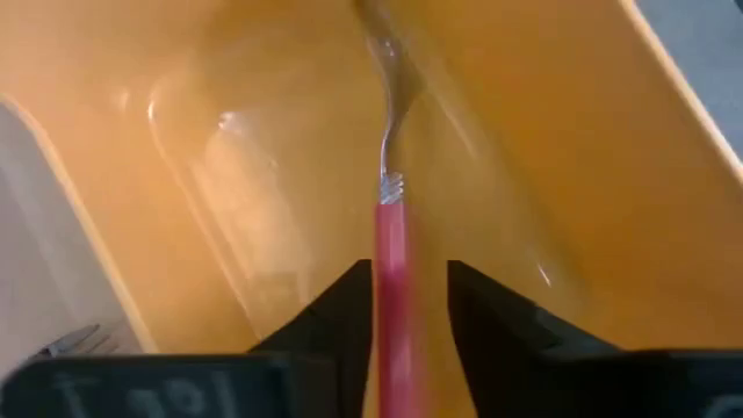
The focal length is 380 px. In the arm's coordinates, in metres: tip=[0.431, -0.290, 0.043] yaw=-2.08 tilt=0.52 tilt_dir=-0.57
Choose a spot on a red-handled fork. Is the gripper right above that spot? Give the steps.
Red-handled fork: at (391, 245)
Where the gripper would land: (408, 272)
Error right in the picture ~ -0.005 m
Error up in the picture ~ 0.009 m
Picture right, in the arm's axes = (cos(yaw), sin(yaw)) = (cos(-2.08), sin(-2.08)) = (-0.487, -0.873)
Picture up, in the arm's axes = (-sin(yaw), cos(yaw)) = (0.873, -0.487)
Move = error right * picture right + error up * picture up = -0.005 * (-0.487, -0.873) + 0.009 * (0.873, -0.487) = (0.010, 0.000) m
New position = tip + move = (0.431, -0.290) + (0.010, 0.000) = (0.441, -0.290) m
Length of the move = sqrt(0.010**2 + 0.000**2) = 0.010 m
Lined up (within 0.02 m)? 0.010 < 0.02, so yes
